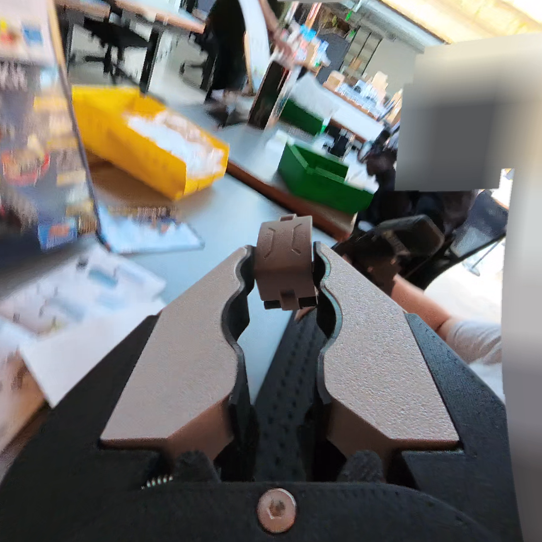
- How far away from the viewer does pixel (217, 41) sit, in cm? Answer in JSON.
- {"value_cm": 175.4}
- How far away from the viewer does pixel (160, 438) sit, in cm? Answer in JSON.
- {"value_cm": 6.4}
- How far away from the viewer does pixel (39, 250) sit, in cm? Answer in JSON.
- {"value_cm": 45.7}
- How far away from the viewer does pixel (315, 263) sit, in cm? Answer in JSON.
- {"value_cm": 12.6}
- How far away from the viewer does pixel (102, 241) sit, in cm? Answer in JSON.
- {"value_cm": 56.3}
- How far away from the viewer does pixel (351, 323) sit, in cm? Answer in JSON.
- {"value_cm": 8.9}
